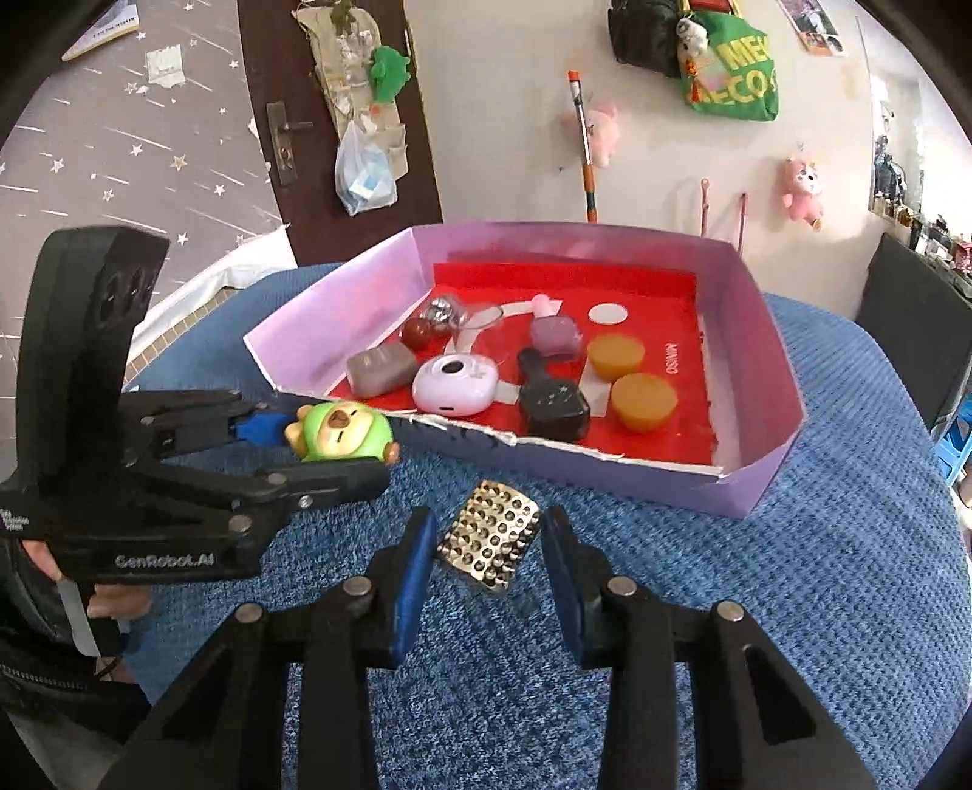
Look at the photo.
The physical width of the studded case at pixel [489, 538] comes out to 2.3 centimeters.
The distance between the camera and the nail polish bottle comes out to 19.7 centimeters.
Measured point to point, the studded case at pixel [489, 538] and the white case at pixel [456, 386] are 12.2 centimeters apart.
The nearer to the camera, of the studded case at pixel [489, 538] and the white case at pixel [456, 386], is the studded case.
